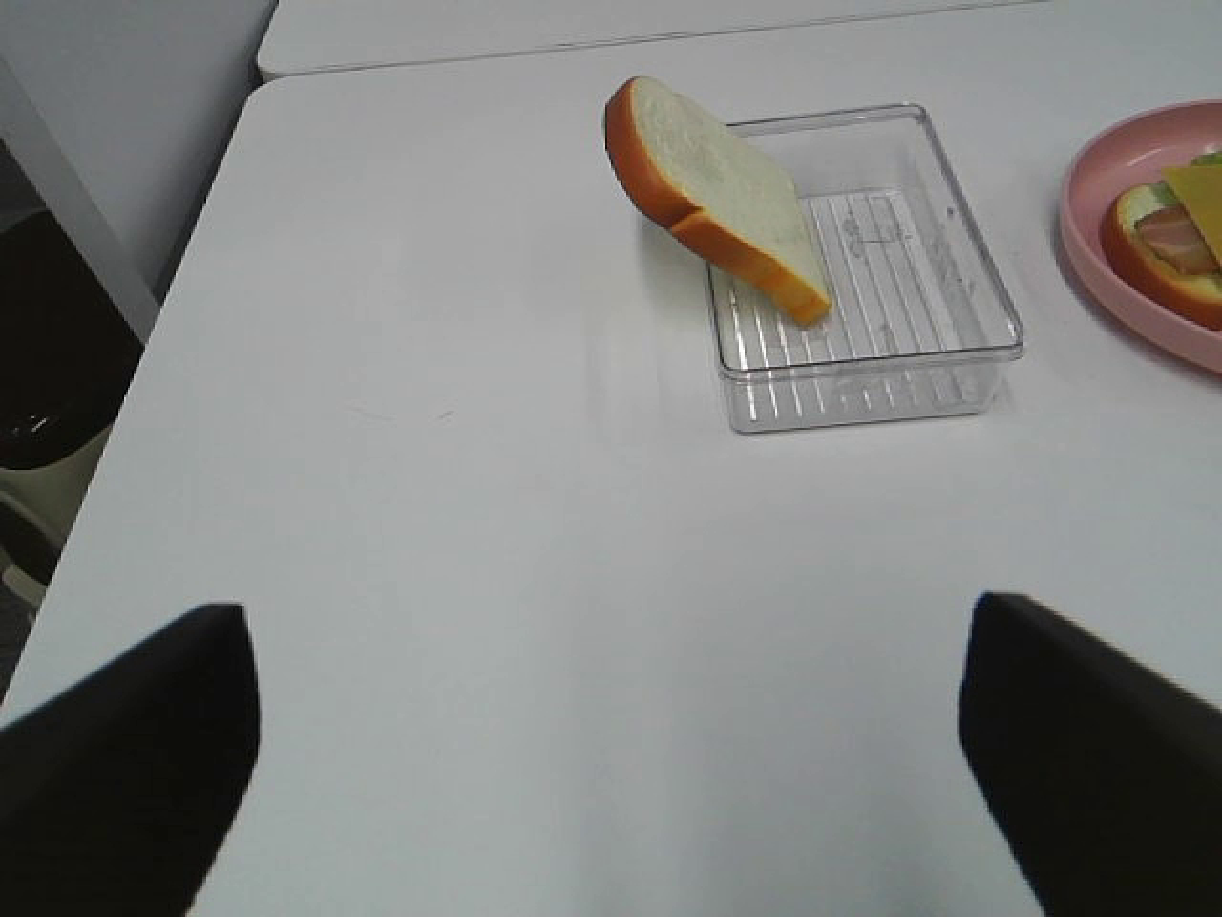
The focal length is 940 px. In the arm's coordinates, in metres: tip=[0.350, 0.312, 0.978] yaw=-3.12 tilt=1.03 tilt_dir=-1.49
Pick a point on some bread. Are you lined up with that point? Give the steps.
Bread: at (690, 172)
Spot straight below the gripper: below the image
Gap right in the image ~ 0.028 m
Gap up in the image ~ 0.312 m
Image right, in the arm's axes = (cos(yaw), sin(yaw)) = (cos(-3.12), sin(-3.12)) = (-1.000, -0.022)
Image up, in the arm's axes = (-sin(yaw), cos(yaw)) = (0.022, -1.000)
Move = gap right * image right + gap up * image up = 0.028 * (-1.000, -0.022) + 0.312 * (0.022, -1.000) = (-0.021, -0.313) m
Target = tip + move = (0.350, 0.312) + (-0.021, -0.313) = (0.329, -0.001) m
Distance to move = sqrt((-0.021)**2 + (-0.313)**2) = 0.314 m
Lined up (within 0.02 m)? 0.314 >= 0.02, so no
